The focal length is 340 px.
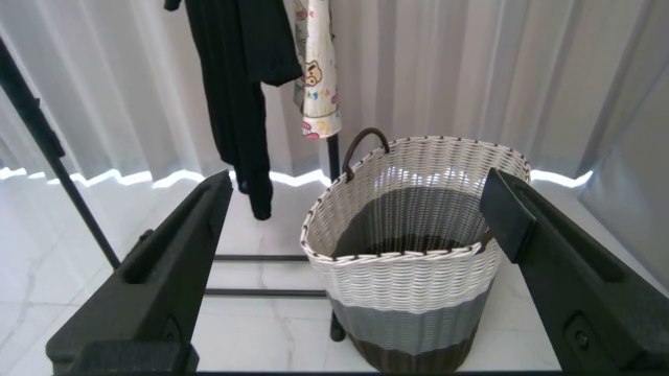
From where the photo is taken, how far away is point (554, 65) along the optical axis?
1.18 meters

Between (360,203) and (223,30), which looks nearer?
(223,30)

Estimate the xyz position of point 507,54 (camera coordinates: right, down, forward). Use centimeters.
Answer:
(62.3, -46.8, 118.2)

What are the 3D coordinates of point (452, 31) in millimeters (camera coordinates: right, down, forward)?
(415, -532, 1150)

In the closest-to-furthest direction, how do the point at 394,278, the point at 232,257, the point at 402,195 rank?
the point at 394,278
the point at 402,195
the point at 232,257

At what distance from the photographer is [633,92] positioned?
113.0 cm

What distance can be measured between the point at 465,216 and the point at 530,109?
2.170 ft

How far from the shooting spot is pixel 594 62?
114.6 cm

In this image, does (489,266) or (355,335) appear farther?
(355,335)

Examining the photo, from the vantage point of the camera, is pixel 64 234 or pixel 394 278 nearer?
pixel 394 278

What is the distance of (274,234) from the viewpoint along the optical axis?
126.2 cm

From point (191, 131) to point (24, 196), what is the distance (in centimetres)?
81.3

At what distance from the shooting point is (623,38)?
3.558ft

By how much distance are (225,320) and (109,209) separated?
82.0 cm

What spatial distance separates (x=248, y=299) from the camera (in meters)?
1.03

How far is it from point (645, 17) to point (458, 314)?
1.13m

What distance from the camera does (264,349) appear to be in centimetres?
90.7

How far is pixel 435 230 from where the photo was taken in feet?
3.16

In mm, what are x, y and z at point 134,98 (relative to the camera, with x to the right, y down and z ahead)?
(-817, -373, 1412)

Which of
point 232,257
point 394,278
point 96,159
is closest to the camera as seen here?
point 394,278

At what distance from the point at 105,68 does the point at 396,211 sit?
129.6 cm

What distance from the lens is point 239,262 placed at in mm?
1151

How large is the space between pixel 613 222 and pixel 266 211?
1.19m
